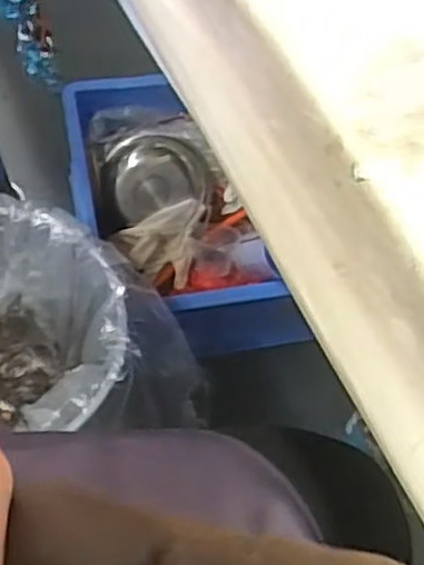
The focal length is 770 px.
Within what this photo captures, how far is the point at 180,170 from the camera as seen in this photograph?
0.96 meters

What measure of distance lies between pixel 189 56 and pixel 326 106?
0.356 feet

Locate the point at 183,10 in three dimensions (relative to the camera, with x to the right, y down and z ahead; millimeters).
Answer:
(-14, -129, 357)

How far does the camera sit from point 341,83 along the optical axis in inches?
11.13

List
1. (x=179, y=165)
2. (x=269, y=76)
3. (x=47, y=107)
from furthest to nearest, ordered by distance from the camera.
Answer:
(x=47, y=107) > (x=179, y=165) > (x=269, y=76)

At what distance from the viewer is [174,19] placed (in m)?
0.37

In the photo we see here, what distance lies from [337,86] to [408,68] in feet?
0.08

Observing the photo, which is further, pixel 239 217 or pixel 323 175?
pixel 239 217

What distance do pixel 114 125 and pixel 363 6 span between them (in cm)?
76.8

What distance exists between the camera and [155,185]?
962 mm

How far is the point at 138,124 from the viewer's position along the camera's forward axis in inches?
40.37

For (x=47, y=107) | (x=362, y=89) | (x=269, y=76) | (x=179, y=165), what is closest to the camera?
(x=362, y=89)

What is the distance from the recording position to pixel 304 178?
305mm

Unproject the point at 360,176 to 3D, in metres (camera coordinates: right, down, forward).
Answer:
(0.052, -0.038, 0.275)

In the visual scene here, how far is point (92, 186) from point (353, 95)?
0.78 meters

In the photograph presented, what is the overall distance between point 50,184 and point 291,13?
909 mm

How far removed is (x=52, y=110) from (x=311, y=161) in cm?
102.1

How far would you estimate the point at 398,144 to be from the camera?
271 mm

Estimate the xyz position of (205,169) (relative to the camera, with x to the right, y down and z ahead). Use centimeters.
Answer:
(-0.9, -15.1, 102.3)

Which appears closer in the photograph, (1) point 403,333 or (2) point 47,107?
(1) point 403,333

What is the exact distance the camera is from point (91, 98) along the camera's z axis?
1.01 meters

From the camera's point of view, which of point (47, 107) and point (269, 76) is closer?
point (269, 76)

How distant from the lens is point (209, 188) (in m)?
1.02
